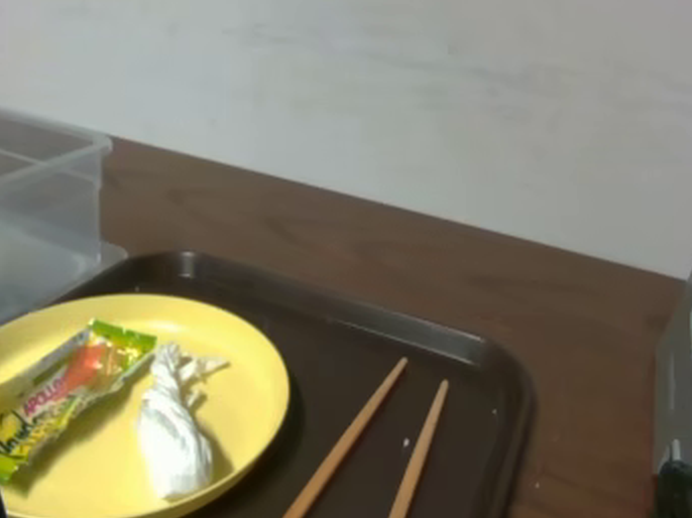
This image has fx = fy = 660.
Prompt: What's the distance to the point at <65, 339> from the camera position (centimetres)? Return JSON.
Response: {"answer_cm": 39.4}

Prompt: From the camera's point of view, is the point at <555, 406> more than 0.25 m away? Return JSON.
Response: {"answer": true}

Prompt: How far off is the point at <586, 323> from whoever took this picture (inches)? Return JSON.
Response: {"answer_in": 19.5}

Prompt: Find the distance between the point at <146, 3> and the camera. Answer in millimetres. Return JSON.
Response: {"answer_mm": 692}

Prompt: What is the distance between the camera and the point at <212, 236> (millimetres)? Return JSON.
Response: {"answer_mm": 561}

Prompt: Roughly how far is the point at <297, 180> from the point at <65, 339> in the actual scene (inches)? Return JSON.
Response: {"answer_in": 13.8}

